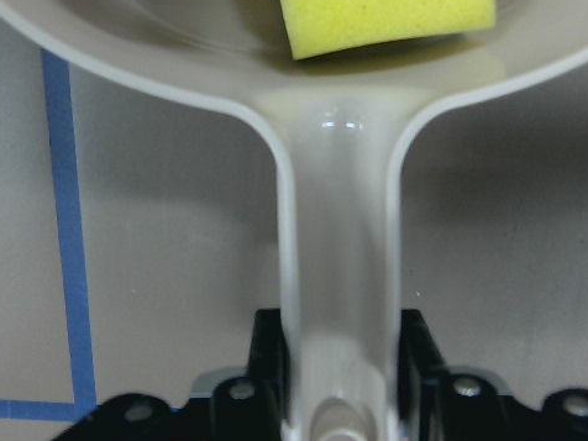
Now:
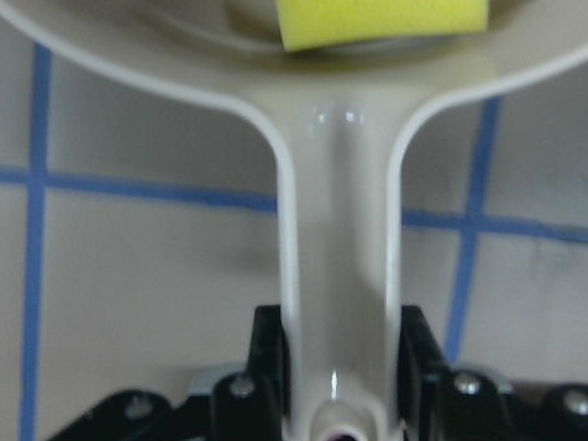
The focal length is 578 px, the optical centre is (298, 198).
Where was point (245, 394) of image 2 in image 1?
on the gripper
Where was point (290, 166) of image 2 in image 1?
moved
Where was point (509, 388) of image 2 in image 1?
on the gripper
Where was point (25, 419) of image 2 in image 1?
out of view
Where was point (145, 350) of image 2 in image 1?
out of view
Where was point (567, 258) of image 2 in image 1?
out of view
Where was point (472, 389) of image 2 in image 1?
on the gripper
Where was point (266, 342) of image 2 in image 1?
on the gripper
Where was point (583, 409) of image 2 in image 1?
on the gripper
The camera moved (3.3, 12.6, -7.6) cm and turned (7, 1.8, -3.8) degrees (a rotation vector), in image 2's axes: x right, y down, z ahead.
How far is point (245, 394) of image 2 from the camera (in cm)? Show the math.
Match in image 1: it moves with the camera, so can't triangulate
Depth ≈ 11.0 cm
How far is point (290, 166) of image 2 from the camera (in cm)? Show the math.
Match in image 1: it moved, so can't triangulate
Depth ≈ 14.7 cm
